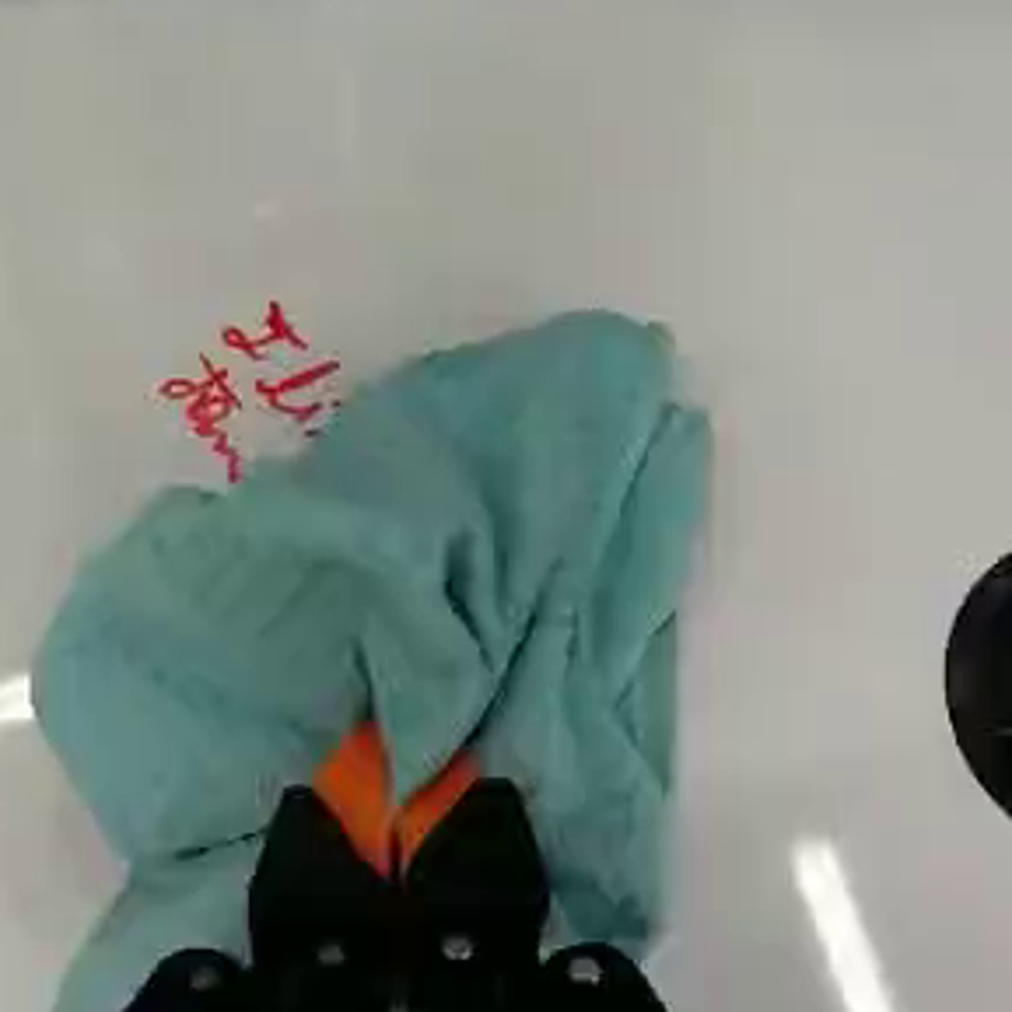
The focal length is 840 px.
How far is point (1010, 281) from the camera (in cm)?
24.6
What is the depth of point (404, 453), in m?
0.221
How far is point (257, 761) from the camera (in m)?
0.203
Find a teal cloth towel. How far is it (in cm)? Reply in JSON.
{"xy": [456, 572], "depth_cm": 20.8}
